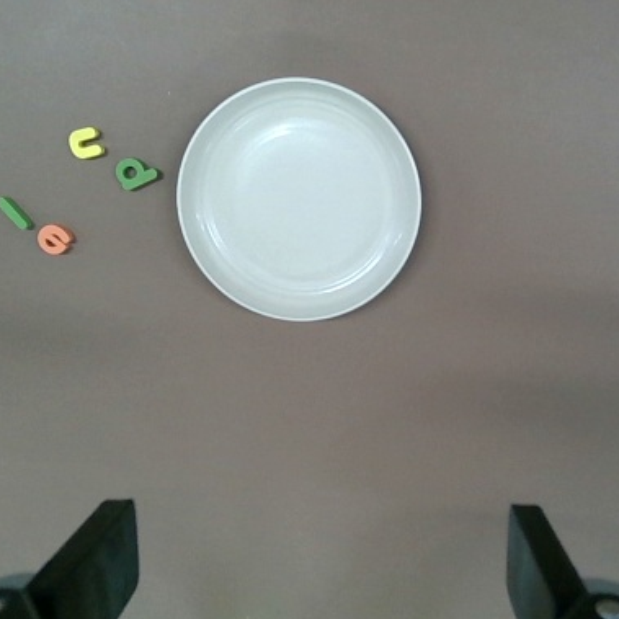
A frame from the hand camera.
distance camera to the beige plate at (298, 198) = 0.534 m.
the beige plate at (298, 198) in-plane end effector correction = 0.046 m left, 0.092 m up.
